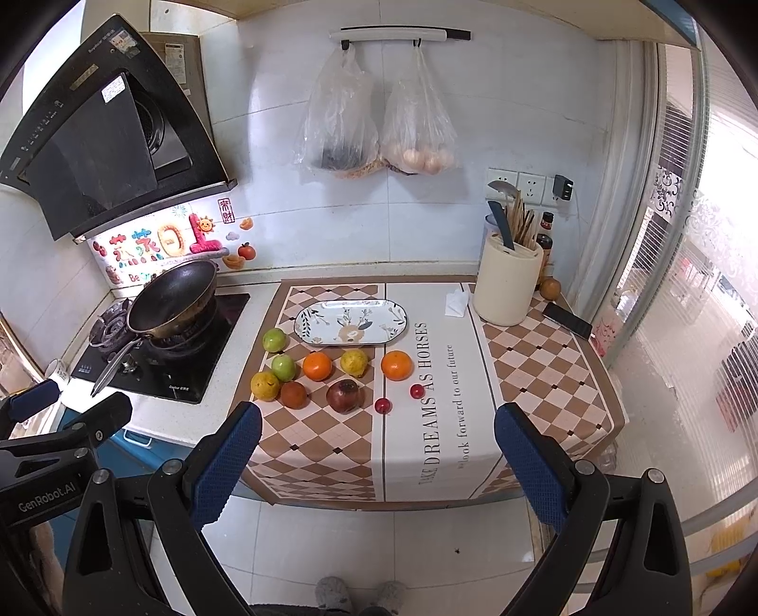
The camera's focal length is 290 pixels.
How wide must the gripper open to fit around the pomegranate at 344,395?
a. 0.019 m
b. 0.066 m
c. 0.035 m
b
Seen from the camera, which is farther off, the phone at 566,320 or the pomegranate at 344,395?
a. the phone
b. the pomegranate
a
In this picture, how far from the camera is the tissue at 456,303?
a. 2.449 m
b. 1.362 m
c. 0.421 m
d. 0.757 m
d
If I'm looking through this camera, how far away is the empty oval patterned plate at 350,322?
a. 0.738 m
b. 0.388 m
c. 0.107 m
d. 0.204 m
a
